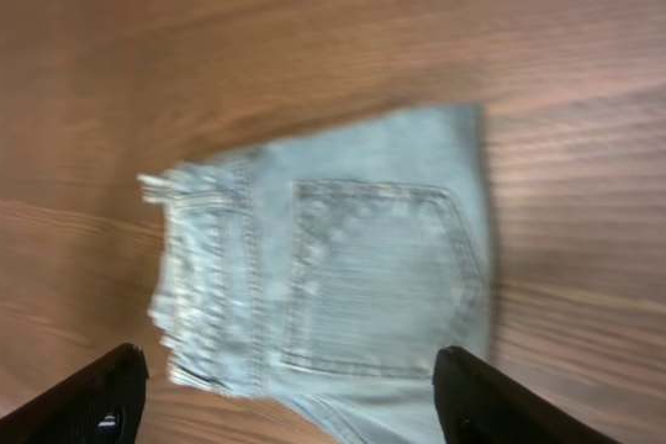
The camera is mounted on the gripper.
Where does the trousers @ x=323, y=283 sit laterally compared with the fingertips?

26 millimeters right

Forward gap along the gripper's axis between gripper tips and the trousers @ x=323, y=283?

~193 millimeters

